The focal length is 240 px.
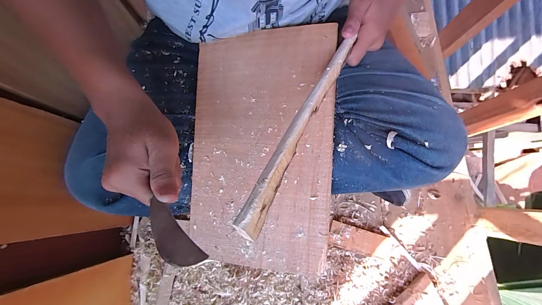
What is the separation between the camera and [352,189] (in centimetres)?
34.3

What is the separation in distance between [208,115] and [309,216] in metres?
0.203

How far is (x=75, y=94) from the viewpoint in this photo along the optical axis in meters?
0.366

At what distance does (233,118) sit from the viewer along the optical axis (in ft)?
1.108

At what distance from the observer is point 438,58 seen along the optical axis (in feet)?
1.832

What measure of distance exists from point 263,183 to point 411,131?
19.9 centimetres

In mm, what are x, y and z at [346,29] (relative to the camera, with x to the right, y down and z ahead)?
(96, -157, 300)

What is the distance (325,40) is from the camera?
0.306 m

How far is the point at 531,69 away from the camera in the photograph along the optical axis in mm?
1426

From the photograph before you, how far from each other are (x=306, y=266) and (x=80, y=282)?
13.30 inches

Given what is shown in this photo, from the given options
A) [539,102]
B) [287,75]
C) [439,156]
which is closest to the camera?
[439,156]

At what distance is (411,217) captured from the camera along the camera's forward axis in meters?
0.484

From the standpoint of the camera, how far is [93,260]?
423 mm

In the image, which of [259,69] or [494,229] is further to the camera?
[494,229]

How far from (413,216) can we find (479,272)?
149 millimetres

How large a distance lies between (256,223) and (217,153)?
0.618 feet

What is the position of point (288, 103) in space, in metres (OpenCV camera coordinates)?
(0.024, -0.066, 0.316)

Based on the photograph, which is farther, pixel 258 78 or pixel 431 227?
pixel 431 227

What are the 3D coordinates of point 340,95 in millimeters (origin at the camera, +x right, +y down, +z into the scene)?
(94, -78, 320)

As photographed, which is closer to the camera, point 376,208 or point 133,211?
point 133,211

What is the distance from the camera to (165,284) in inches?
17.77

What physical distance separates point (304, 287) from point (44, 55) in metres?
0.561

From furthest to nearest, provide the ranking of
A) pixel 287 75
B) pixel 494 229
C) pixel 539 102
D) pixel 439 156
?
pixel 494 229 → pixel 539 102 → pixel 287 75 → pixel 439 156
